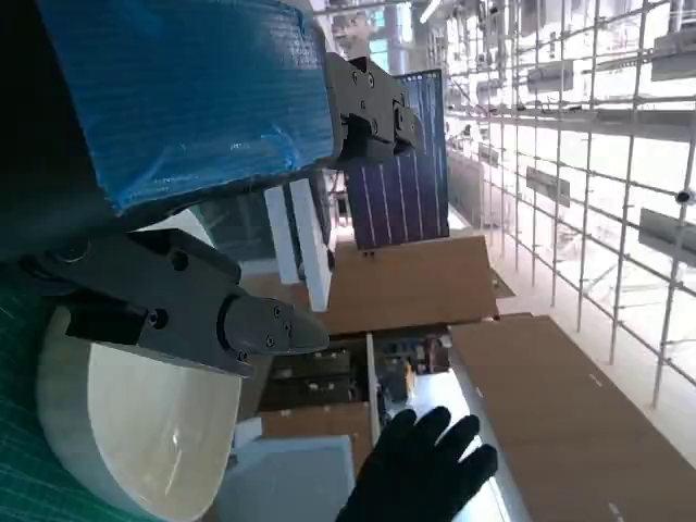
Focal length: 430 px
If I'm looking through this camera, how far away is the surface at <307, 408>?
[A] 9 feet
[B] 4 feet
[A]
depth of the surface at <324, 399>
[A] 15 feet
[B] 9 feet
[B]
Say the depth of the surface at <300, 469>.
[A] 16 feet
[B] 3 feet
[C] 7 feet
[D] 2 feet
[B]
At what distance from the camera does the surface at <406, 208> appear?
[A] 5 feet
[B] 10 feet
[A]
